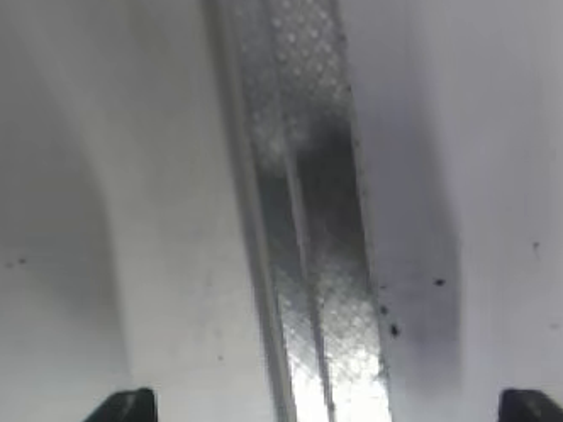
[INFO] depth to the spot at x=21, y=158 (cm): 12.9
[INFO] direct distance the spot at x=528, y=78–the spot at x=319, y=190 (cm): 3.8
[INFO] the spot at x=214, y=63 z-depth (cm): 13.1
